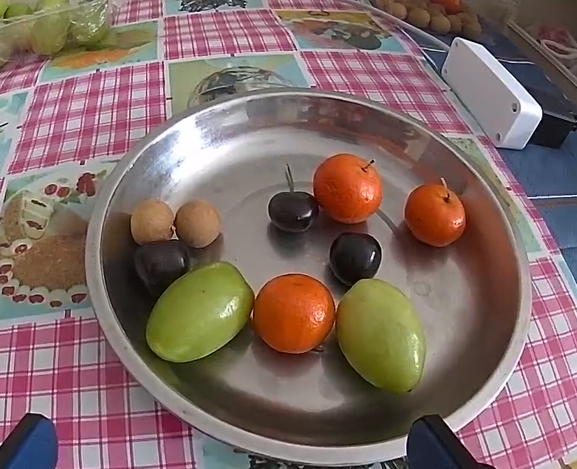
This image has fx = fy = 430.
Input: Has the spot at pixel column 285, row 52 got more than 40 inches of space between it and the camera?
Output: No.
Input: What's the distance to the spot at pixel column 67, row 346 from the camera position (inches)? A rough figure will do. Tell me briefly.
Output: It's 8 inches away.
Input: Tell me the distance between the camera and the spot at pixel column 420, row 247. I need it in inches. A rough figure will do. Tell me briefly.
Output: Roughly 10 inches from the viewpoint.
